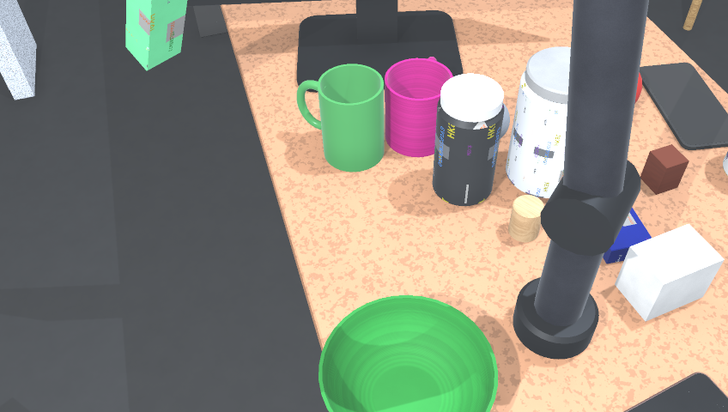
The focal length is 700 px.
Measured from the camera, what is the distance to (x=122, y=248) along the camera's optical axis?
175.7 centimetres

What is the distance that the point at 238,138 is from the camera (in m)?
2.02

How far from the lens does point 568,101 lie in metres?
0.47

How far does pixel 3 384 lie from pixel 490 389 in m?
1.31

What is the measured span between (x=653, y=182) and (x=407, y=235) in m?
0.28

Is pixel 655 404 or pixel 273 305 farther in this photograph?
pixel 273 305

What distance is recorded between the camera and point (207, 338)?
1573 millimetres

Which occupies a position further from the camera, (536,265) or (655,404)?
(536,265)

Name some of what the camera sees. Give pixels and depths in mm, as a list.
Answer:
- monitor (369, 39): 954 mm
- phone (687, 105): 857 mm
- mug (410, 113): 773 mm

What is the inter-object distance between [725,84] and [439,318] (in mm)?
1882

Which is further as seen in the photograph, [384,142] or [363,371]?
[384,142]

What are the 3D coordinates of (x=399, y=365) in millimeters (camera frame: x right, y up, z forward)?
(32, -145, 633)

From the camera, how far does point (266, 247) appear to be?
174.6cm

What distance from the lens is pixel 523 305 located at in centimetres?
63.6

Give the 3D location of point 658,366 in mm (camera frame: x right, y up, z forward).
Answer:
(266, -145, 629)

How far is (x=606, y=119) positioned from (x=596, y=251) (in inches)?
4.42

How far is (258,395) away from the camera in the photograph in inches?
58.09

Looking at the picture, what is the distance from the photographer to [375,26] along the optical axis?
939 mm
